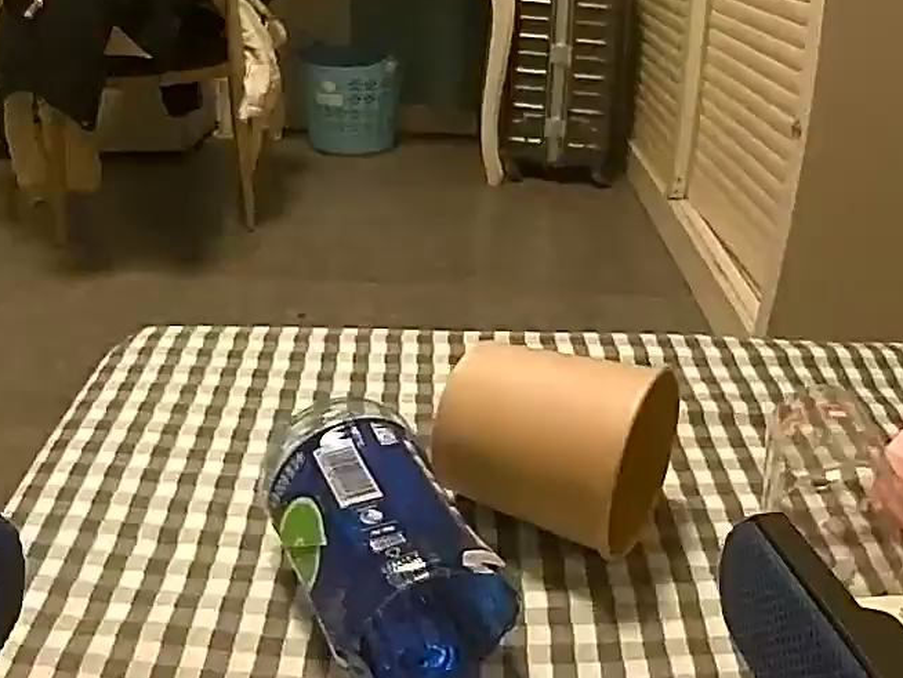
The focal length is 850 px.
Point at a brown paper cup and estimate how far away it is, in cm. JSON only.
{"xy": [558, 442], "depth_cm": 32.9}
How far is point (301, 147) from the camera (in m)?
2.679
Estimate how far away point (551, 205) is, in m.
2.266
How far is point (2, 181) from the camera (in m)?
2.403
